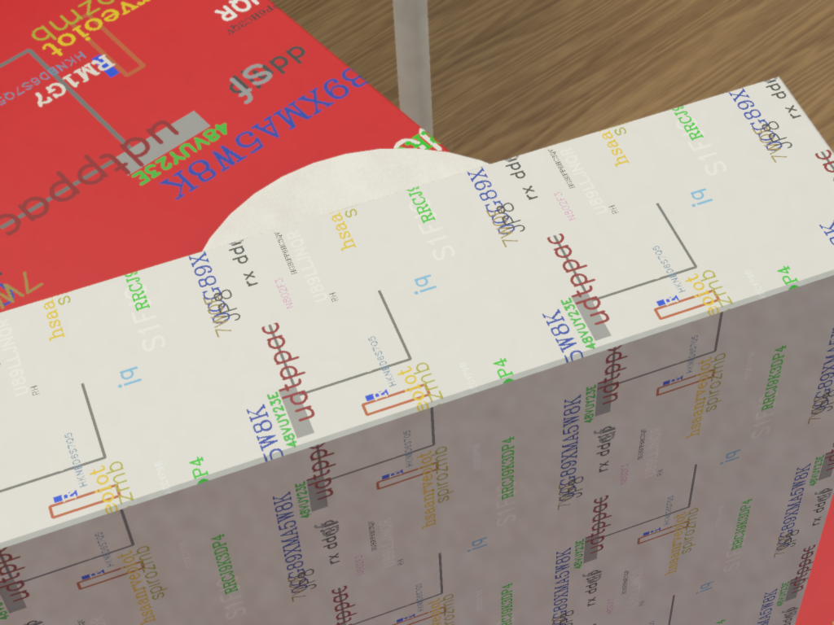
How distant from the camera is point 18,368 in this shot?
35.0 centimetres

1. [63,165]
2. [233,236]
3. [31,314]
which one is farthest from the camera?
[63,165]

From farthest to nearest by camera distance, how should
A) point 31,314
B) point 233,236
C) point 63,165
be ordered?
1. point 63,165
2. point 233,236
3. point 31,314

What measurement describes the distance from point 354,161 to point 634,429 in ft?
1.391

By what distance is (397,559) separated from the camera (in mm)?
383

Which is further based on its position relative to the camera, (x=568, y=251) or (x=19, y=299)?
(x=19, y=299)

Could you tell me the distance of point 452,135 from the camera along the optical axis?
170.3cm

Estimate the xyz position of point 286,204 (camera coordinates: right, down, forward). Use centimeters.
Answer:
(-5.9, -4.8, 77.3)

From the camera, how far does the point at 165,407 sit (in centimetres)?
34.3

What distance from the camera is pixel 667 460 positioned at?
0.393 metres

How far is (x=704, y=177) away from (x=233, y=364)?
11.1 cm

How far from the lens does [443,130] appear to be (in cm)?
170.8

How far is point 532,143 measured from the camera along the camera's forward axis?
1693 mm

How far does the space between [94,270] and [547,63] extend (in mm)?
1050

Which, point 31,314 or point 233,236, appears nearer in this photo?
point 31,314

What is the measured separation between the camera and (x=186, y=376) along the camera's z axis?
0.347 m

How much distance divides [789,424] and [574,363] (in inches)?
3.06

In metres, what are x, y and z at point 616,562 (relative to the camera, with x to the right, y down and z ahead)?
(0.049, 0.062, 0.423)

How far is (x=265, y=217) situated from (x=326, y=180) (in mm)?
34

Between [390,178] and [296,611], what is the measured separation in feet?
1.370

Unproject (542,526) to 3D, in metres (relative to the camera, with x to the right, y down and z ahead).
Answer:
(0.029, 0.049, 0.396)

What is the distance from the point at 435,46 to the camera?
5.841 feet
